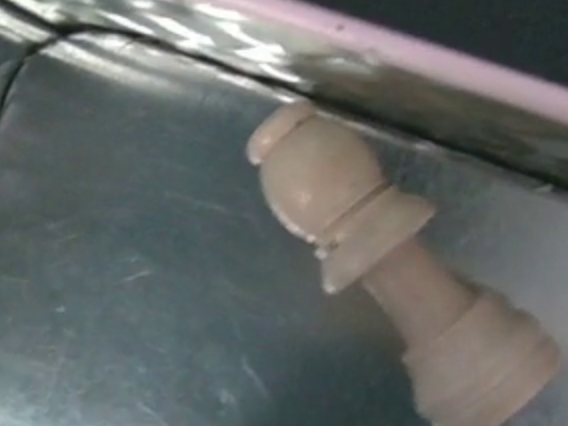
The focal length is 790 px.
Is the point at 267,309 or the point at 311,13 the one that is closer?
the point at 311,13

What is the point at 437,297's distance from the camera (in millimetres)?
89

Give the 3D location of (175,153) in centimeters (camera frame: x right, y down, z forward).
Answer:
(-1.4, -0.7, 10.1)

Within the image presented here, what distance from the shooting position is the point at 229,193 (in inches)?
3.95

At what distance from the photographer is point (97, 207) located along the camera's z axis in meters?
0.101

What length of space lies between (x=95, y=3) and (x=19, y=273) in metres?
0.043

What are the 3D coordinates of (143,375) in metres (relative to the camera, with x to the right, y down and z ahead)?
(-0.018, 0.021, 0.102)

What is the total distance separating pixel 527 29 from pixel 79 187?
6.0cm

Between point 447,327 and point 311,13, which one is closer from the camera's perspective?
point 311,13

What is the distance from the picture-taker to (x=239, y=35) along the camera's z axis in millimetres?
66

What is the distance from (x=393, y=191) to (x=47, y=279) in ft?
0.152

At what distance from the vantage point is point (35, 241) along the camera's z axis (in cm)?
10.2

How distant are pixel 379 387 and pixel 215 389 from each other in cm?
2.1

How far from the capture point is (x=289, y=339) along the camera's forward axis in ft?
0.327

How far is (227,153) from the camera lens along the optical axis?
100mm

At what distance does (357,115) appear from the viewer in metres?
0.098

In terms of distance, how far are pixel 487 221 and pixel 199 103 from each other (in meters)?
0.039

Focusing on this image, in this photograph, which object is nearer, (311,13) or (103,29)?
(311,13)

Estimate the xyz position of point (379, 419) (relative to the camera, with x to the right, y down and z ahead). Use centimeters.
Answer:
(1.2, 2.6, 9.9)

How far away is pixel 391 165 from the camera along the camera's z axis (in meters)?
0.098
